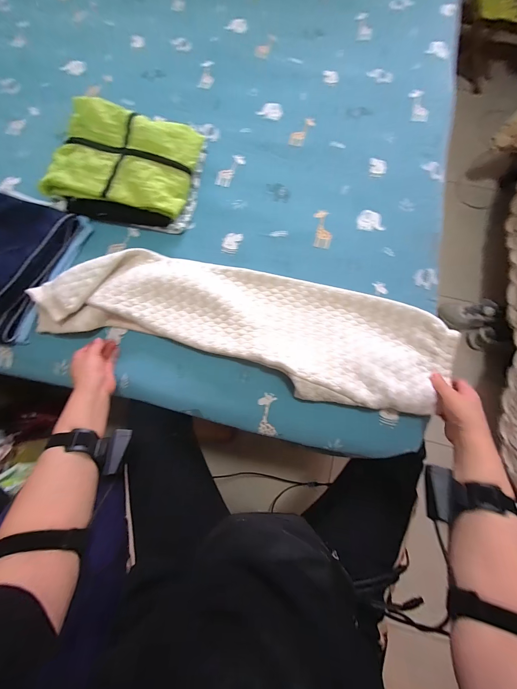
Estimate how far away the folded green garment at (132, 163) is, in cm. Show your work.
Edge pixels: (55, 149), (191, 191)
True span ≈ 31.3 cm
Span in the image = √((191 − 55)² + (191 − 149)²) = 142 px
Focal length ≈ 270 px
Distance from the camera = focal length × true span ÷ span in the image = 270 × 31.3 ÷ 142 = 59.5 cm
